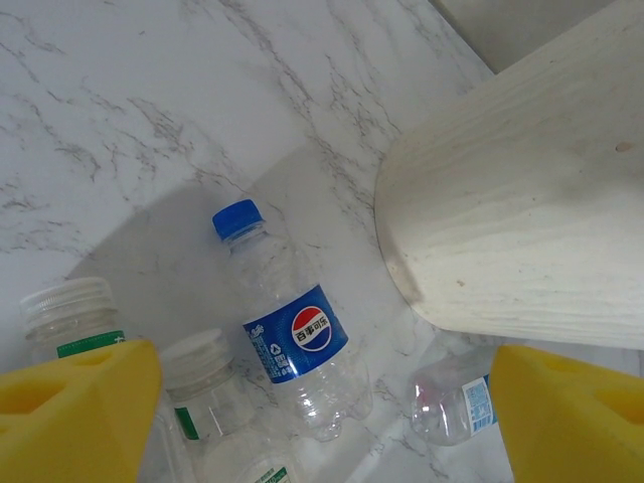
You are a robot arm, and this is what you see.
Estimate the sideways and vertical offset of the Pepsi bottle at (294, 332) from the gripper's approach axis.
1.8 cm to the left, 8.9 cm down.
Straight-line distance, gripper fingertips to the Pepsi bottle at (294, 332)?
Around 14.0 cm.
